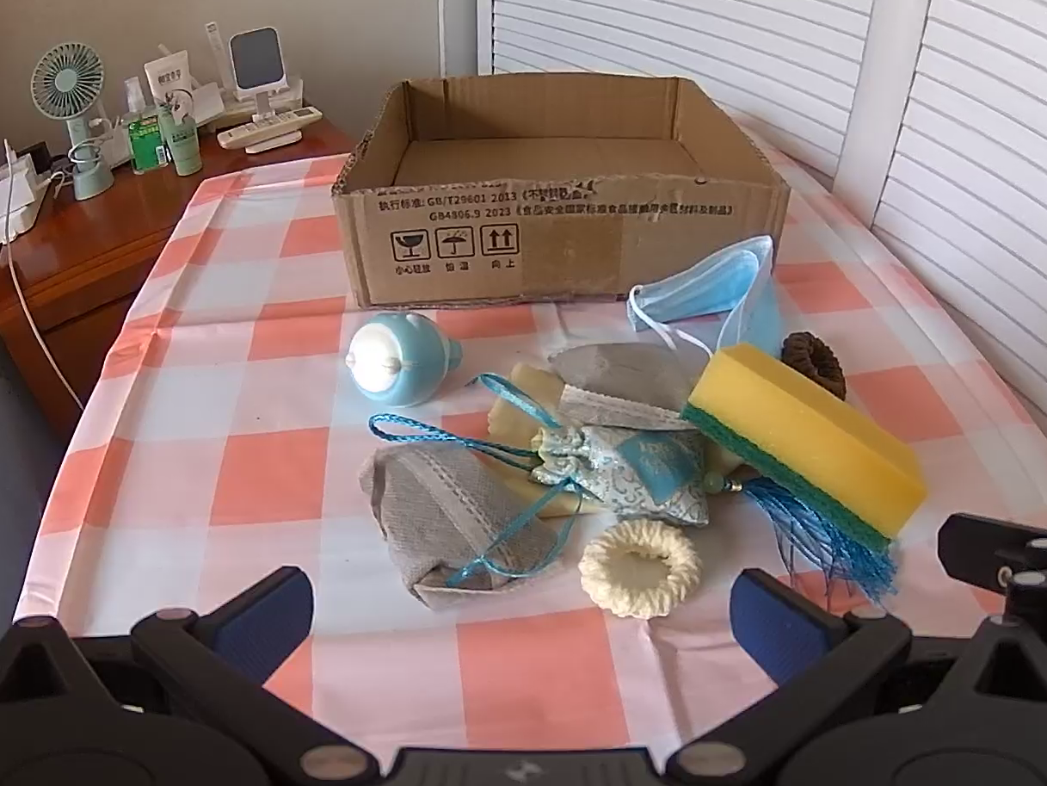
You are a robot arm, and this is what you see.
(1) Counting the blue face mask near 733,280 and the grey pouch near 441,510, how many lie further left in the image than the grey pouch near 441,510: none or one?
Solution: none
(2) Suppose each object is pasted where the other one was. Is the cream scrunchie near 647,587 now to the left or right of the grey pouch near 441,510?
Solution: left
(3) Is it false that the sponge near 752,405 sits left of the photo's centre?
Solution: yes
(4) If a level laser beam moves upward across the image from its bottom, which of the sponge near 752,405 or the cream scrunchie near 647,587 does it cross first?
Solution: the cream scrunchie
